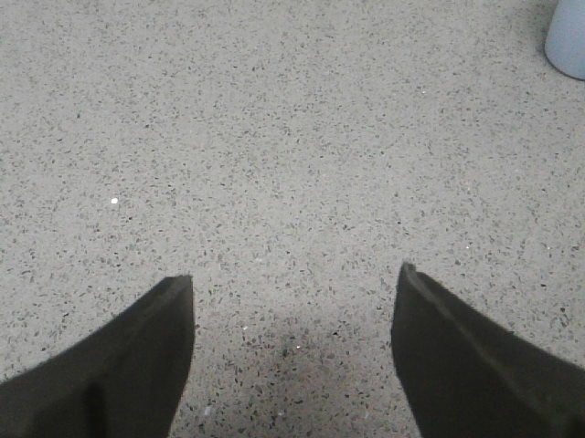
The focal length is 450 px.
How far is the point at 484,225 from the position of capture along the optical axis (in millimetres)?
277

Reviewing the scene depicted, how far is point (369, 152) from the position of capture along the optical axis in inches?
11.87

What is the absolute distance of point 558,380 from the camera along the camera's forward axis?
0.068 metres

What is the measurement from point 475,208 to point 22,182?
0.286 meters

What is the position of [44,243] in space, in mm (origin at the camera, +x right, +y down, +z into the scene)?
(-147, 26, 267)

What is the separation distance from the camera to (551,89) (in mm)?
331

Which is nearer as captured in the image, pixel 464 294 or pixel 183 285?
pixel 183 285

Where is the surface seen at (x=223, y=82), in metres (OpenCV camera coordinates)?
(-0.051, -0.085, 0.329)

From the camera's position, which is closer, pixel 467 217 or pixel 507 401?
pixel 507 401

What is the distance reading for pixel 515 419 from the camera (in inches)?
2.64

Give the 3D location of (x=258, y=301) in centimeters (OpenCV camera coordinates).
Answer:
(-2.0, 5.8, 25.2)

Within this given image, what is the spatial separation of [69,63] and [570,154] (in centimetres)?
36.1

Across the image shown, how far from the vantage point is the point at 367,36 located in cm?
35.5

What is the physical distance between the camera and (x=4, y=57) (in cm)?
33.8

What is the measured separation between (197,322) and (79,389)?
7.23 inches

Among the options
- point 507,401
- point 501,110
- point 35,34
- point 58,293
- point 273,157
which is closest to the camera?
point 507,401

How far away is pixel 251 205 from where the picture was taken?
0.281 meters

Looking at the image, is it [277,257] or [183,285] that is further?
[277,257]

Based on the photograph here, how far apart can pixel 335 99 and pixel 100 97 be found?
0.167 meters

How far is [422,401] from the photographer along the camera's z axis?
3.86 inches

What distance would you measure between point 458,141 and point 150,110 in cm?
21.4

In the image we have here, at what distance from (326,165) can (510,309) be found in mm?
137

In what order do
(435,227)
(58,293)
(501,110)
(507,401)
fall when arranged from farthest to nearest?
(501,110)
(435,227)
(58,293)
(507,401)
